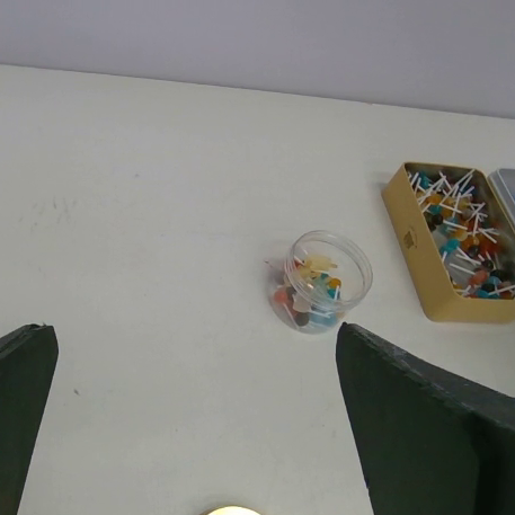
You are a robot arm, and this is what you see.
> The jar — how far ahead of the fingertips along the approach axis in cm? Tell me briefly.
That'd be 21.4 cm.
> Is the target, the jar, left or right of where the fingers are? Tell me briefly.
The answer is right.
